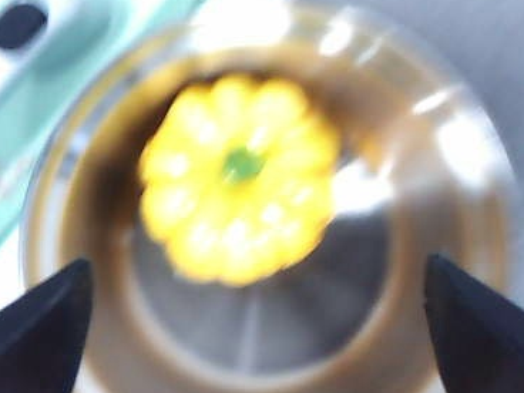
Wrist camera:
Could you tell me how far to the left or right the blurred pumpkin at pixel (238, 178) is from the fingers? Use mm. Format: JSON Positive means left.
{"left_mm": 7}
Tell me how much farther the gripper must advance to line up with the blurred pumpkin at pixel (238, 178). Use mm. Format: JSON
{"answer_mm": 108}
